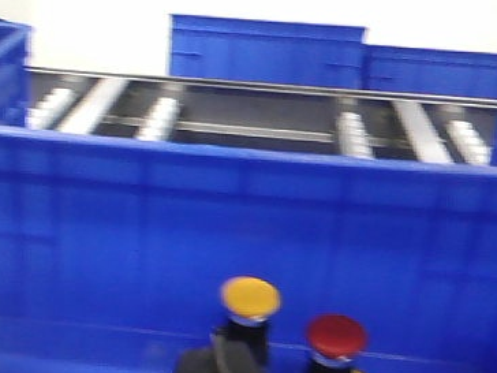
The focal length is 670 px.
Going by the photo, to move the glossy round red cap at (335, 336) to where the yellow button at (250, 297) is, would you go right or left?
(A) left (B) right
A
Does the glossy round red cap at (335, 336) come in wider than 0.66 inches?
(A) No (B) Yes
B
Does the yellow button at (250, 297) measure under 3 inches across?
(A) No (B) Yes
B
